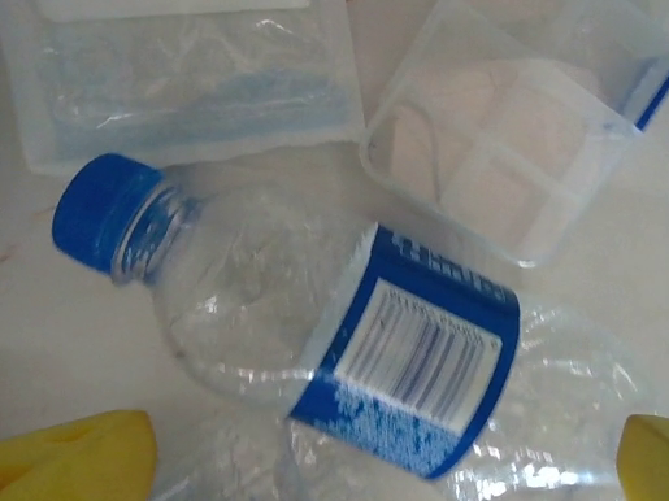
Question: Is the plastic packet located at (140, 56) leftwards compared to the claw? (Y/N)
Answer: Y

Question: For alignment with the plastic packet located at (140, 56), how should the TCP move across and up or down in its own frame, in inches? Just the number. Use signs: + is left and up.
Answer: +2.7, +2.3

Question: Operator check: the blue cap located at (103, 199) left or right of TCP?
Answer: left

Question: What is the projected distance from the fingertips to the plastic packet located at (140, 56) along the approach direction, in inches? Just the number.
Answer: 3.2

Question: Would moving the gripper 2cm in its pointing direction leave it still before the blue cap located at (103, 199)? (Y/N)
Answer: Y

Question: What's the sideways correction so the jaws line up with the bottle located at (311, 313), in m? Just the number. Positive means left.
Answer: +0.018

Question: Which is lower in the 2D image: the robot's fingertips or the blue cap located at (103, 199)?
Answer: the robot's fingertips

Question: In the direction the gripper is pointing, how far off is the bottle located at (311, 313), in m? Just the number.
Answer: 0.028

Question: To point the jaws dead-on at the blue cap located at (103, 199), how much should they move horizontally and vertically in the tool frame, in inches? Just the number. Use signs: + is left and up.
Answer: +2.7, +1.2

